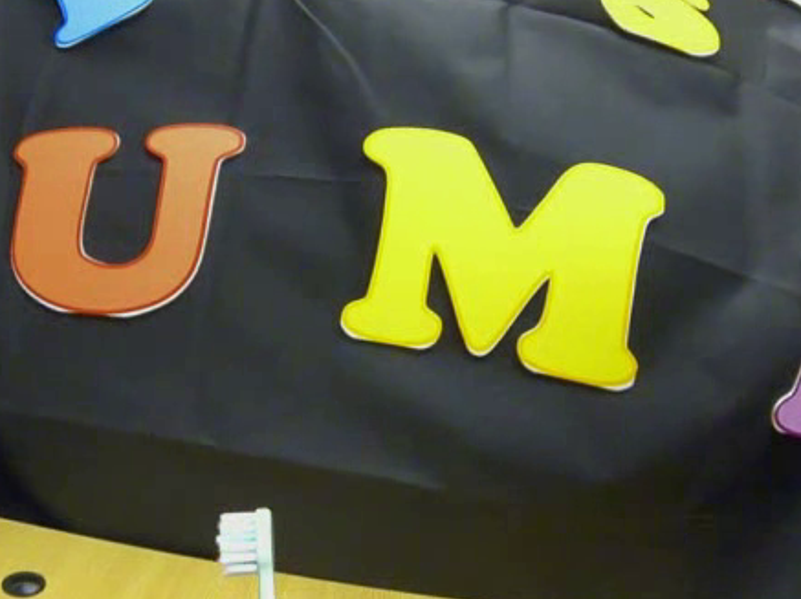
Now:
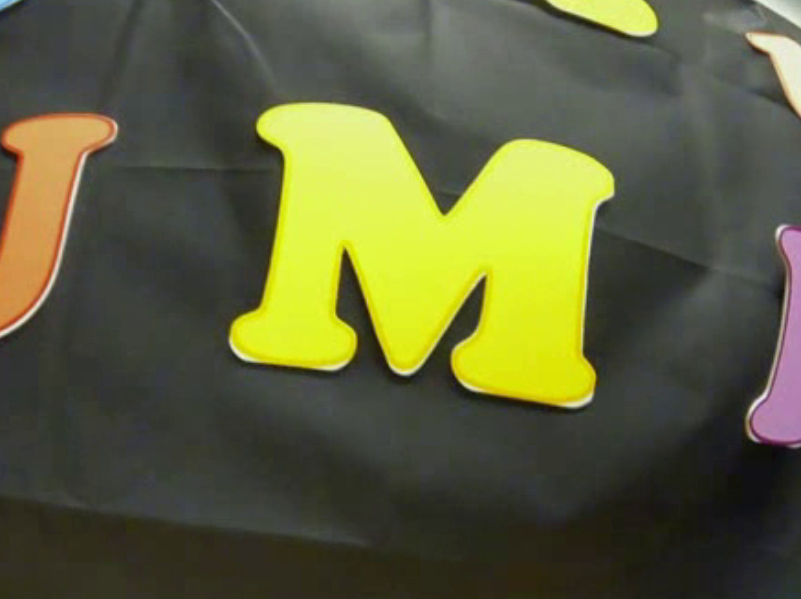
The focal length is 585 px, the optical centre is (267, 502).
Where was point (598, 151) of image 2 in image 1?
[654, 171]
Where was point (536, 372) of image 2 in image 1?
[587, 360]
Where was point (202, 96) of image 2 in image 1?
[314, 113]
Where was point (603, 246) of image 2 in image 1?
[652, 256]
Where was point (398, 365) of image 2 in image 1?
[474, 348]
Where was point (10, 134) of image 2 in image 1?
[152, 139]
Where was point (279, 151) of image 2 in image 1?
[382, 168]
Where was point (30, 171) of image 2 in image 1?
[173, 172]
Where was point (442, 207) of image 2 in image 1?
[515, 221]
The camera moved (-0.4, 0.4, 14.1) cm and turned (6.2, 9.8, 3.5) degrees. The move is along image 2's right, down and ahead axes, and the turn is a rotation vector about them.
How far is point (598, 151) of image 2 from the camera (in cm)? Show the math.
In image 1: (654, 171)
Lens distortion: too large to triangulate
Estimated depth: about 42.8 cm
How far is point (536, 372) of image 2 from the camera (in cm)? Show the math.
In image 1: (587, 360)
Lens distortion: too large to triangulate
Estimated depth: about 48.0 cm
